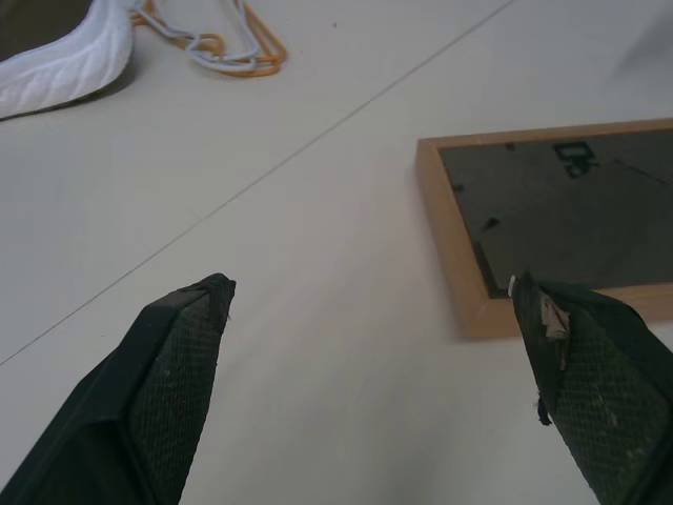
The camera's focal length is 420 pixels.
Distance of the point at x=291, y=46 from the lens, in cm? Leave out the unit.
Answer:
31.4
Compare the depth of the point at x=260, y=63 and the point at x=2, y=346. Which is farther?
Answer:
point at x=260, y=63
Farther one, the point at x=423, y=166 or the point at x=115, y=28?
Answer:
point at x=115, y=28
What's the length of the vector from the point at x=260, y=63 to the point at x=389, y=220, in cm? Leave out the unit.
Answer:
17.0
How long would a straight line from the point at x=423, y=166 to the point at x=537, y=185 be, in cm? Leave out the unit.
Answer:
5.9
Work out how far the point at x=537, y=185 is from the camera's viewpoint. [cm] Leave out the unit.
Answer:
20.6
Find the distance between the point at x=2, y=346 and the point at x=115, y=28. [cm] Leave out the unit.
Answer:
21.8
